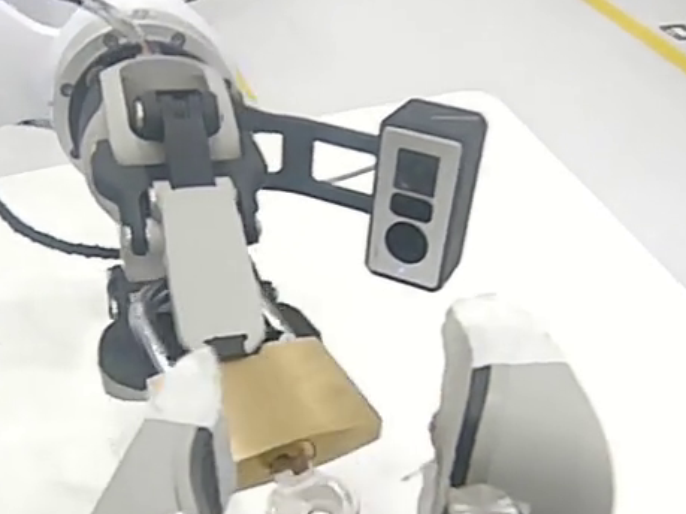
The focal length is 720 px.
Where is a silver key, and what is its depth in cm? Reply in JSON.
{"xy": [311, 501], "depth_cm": 42.4}
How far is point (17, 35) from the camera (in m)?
0.308
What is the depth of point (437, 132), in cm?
25.8
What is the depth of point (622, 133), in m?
2.158
